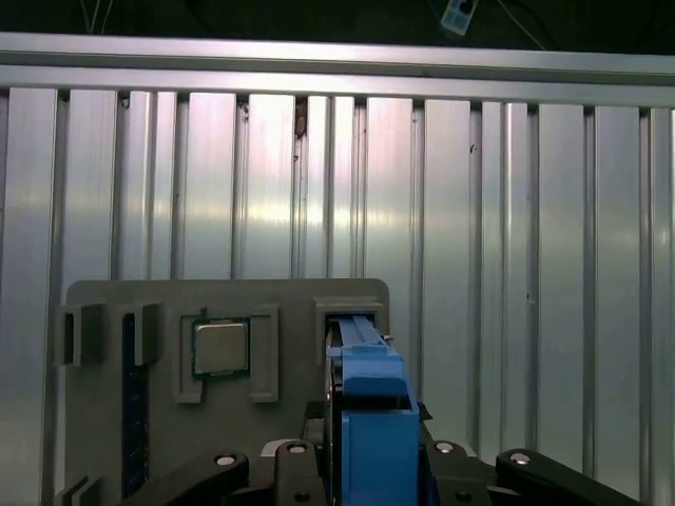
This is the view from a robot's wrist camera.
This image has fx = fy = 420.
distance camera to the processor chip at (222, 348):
25.8 cm
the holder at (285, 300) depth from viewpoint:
26.9 cm
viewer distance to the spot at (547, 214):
28.5 cm
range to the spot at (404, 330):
27.8 cm
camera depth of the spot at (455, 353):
27.9 cm
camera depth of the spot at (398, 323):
27.8 cm
